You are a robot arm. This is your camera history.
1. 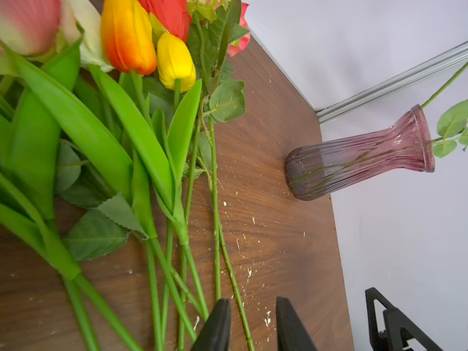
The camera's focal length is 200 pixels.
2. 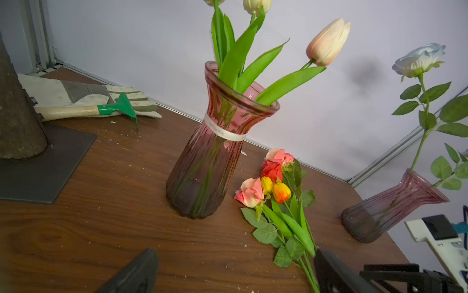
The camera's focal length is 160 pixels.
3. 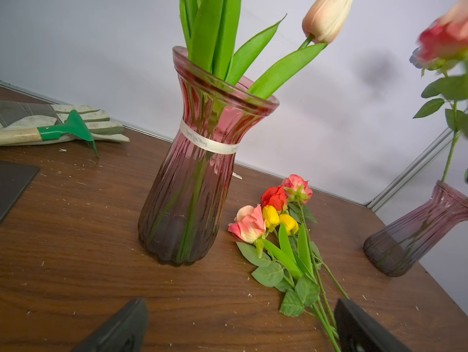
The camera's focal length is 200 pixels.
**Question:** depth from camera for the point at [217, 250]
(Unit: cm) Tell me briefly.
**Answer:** The camera is 30.2 centimeters from the point at [217, 250].

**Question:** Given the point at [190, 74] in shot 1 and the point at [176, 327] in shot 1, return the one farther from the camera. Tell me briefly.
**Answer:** Probably the point at [190, 74] in shot 1.

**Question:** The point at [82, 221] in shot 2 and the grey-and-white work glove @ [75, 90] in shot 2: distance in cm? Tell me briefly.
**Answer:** Estimated: 29.8 centimeters.

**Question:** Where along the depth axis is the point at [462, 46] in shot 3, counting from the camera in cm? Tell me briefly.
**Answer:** It's roughly 32.6 centimeters from the lens.

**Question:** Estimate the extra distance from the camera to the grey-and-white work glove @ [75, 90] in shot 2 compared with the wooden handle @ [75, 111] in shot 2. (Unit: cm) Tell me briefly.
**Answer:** About 5.5 centimeters.

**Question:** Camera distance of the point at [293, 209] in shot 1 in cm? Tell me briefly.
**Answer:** It's 38.9 centimeters away.

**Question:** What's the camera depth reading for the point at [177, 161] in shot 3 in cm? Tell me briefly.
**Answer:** Roughly 20.0 centimeters from the viewpoint.

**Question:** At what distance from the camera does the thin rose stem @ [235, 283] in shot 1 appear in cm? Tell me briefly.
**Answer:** I'd say 22.3 centimeters.

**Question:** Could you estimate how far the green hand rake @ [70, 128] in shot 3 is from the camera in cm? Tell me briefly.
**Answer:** Close to 31.6 centimeters.

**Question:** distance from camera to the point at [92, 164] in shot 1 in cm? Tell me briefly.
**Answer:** Approximately 13.7 centimeters.

